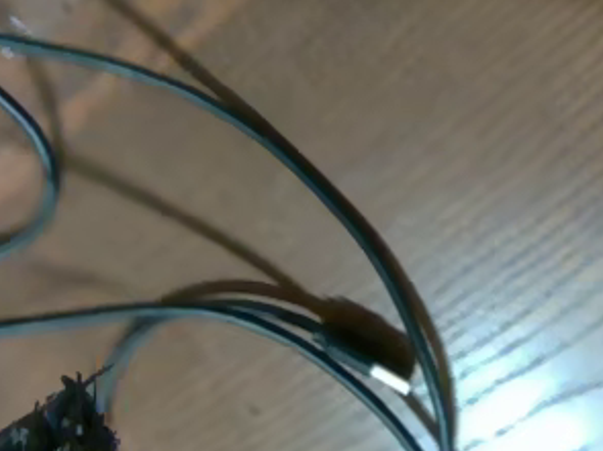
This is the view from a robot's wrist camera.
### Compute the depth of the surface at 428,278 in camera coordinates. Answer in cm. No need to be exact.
21

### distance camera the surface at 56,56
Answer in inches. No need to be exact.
10

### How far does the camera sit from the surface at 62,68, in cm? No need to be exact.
25

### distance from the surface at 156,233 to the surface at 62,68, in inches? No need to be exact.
3

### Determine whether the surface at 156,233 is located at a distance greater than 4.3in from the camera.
Yes

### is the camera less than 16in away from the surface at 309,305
Yes

